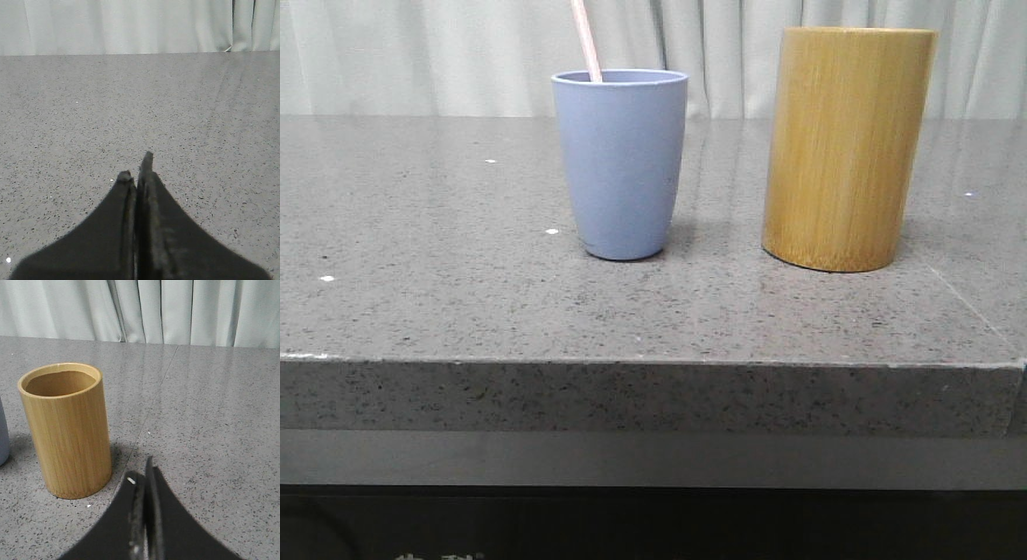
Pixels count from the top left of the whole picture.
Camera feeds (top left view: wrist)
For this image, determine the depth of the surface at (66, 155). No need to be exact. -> 40cm
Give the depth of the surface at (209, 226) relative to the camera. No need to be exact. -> 30cm
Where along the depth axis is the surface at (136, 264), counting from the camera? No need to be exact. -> 9cm
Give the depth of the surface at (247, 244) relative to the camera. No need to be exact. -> 28cm
